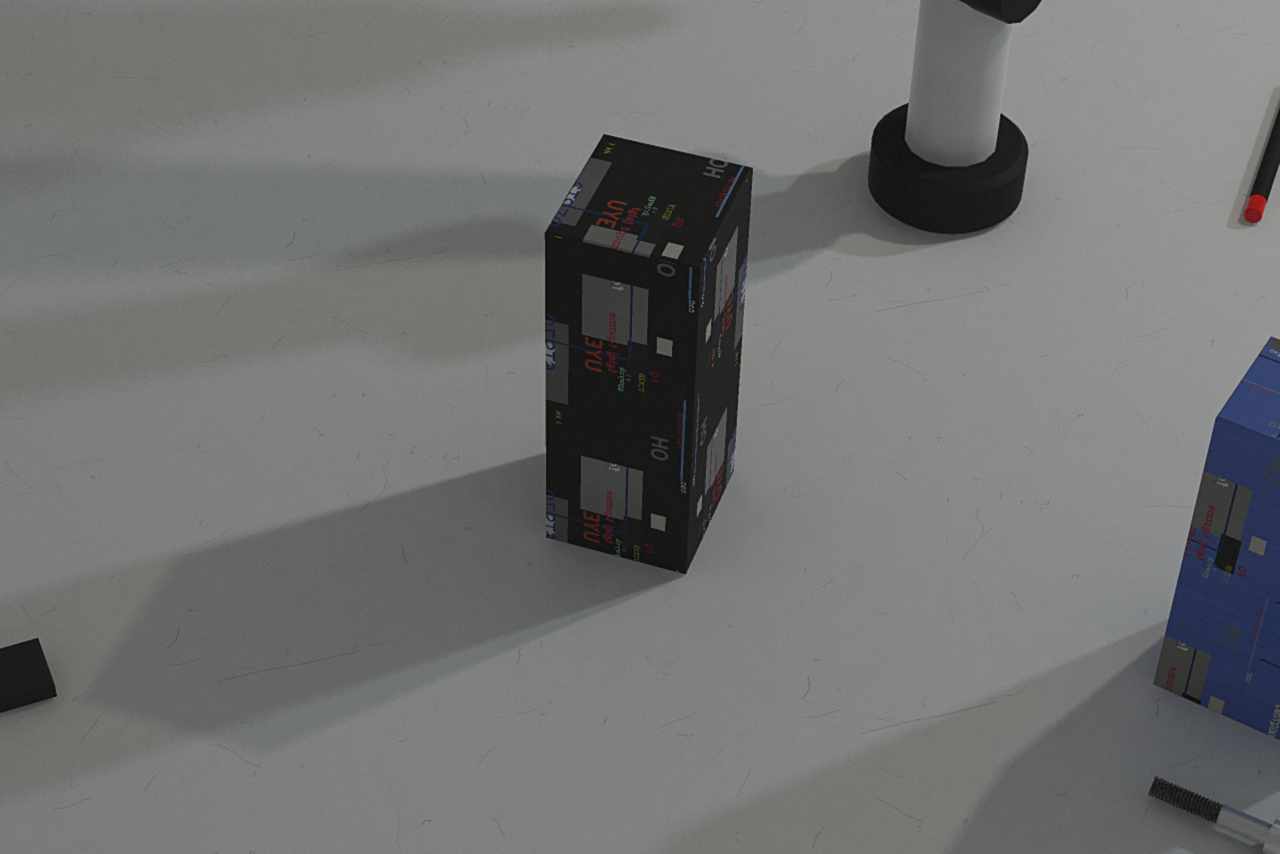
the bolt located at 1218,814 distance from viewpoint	3.6 ft.
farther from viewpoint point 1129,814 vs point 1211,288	Point 1211,288.
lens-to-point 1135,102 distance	4.9 ft.
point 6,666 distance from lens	3.8 ft.
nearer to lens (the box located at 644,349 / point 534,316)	The box located at 644,349.
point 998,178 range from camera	4.6 ft.
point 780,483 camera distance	4.2 ft.
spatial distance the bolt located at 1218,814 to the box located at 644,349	1.0 ft.
